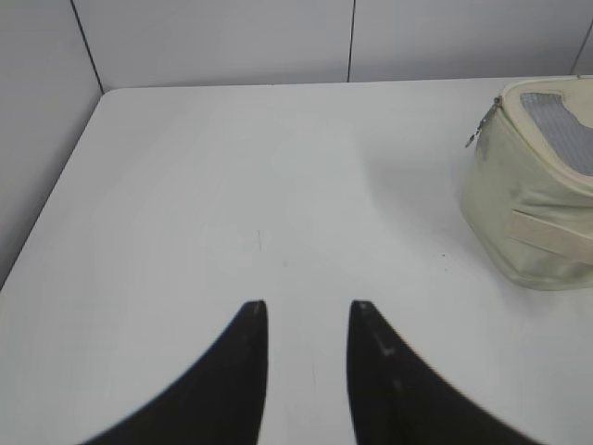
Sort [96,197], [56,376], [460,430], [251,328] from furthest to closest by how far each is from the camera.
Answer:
[96,197] > [56,376] > [251,328] > [460,430]

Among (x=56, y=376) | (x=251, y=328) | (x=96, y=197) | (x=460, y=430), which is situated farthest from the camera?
(x=96, y=197)

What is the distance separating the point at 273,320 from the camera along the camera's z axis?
40.2 centimetres

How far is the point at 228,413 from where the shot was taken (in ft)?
0.234

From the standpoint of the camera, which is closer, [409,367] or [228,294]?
[409,367]

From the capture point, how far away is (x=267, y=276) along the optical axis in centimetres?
43.5

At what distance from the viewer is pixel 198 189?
20.68 inches

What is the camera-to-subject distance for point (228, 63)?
72.8 centimetres

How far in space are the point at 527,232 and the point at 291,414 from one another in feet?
0.819

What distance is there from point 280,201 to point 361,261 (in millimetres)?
119

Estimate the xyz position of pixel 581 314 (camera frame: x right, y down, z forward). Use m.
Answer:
(0.249, 0.094, 0.403)

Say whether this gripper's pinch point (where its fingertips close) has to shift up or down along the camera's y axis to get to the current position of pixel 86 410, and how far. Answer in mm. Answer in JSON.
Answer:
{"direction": "down", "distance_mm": 121}

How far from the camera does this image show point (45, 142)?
0.570 m

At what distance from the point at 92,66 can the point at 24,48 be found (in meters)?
0.175

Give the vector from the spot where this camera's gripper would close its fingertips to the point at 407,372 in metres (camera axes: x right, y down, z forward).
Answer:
(0.017, -0.005, -0.037)

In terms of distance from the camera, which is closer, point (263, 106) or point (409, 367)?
point (409, 367)

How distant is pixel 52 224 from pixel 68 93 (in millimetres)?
230

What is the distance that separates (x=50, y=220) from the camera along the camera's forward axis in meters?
0.498

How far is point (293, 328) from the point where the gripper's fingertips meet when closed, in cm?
28.5

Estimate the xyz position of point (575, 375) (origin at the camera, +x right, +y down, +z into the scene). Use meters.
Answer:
(0.221, 0.133, 0.364)

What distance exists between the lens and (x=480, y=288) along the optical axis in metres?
0.423

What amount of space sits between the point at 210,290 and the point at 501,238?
278 mm

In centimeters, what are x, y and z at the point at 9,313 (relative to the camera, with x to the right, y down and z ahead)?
(-26.0, 9.7, 41.7)

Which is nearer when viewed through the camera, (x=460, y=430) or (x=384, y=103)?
(x=460, y=430)

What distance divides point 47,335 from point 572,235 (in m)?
0.449

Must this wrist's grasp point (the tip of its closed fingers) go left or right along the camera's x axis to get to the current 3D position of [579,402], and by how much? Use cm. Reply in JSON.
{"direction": "right", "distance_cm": 21.2}

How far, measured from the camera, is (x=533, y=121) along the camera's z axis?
39.1 cm
